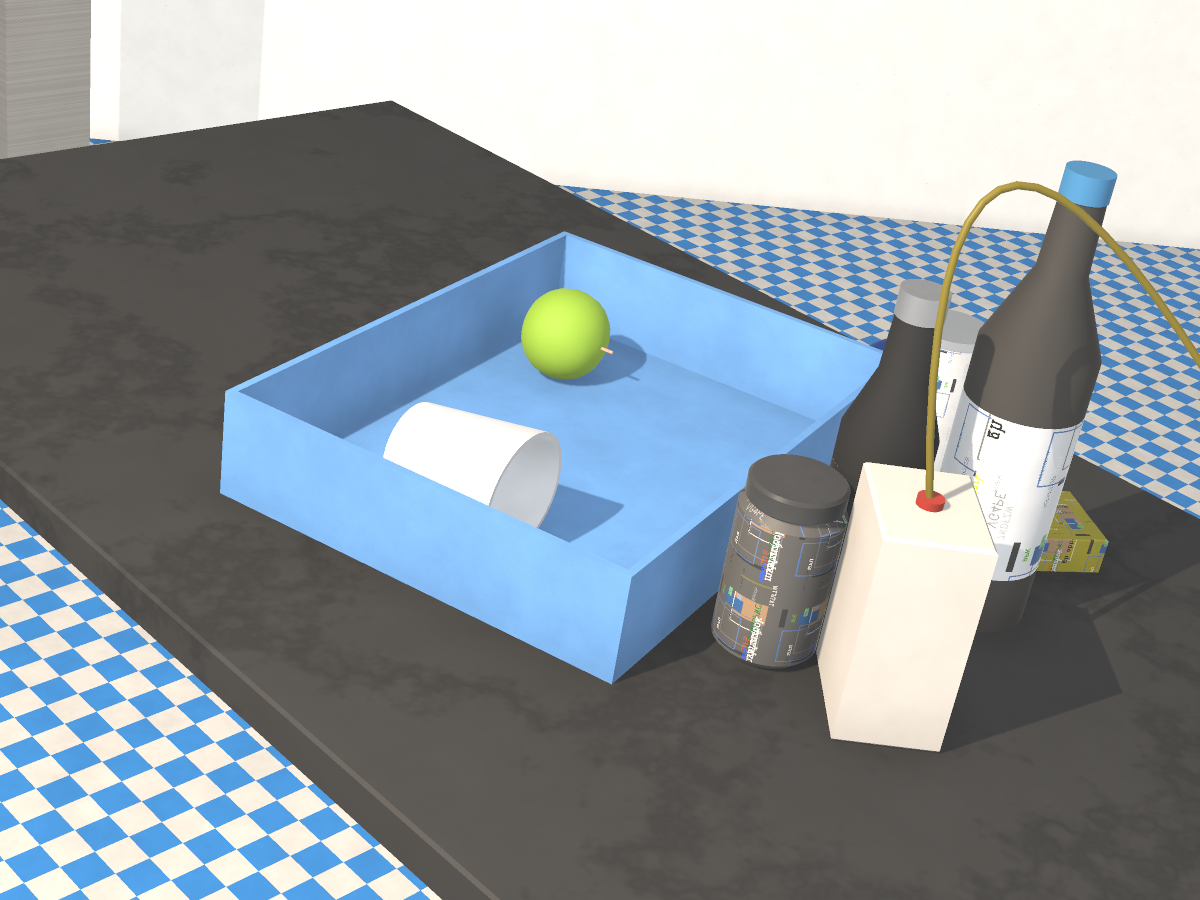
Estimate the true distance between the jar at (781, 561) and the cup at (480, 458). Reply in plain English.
The estimated distance from the cup at (480, 458) to the jar at (781, 561) is 0.197m.
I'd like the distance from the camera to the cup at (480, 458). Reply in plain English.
The cup at (480, 458) sits 1.097m from the camera.
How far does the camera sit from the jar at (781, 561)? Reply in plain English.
From where the picture was taken, the jar at (781, 561) is about 1.038m away.
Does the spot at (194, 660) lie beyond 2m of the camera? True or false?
false
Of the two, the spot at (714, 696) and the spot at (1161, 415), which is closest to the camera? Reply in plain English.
Looking at the spot at (714, 696) and the spot at (1161, 415), what sits nearer the lens is the spot at (714, 696).
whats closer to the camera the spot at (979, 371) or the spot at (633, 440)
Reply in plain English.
Comparing how far the spot at (979, 371) and the spot at (633, 440) are from the camera, the nearer is the spot at (979, 371).
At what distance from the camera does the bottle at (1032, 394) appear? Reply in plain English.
The depth of the bottle at (1032, 394) is 1.069m.
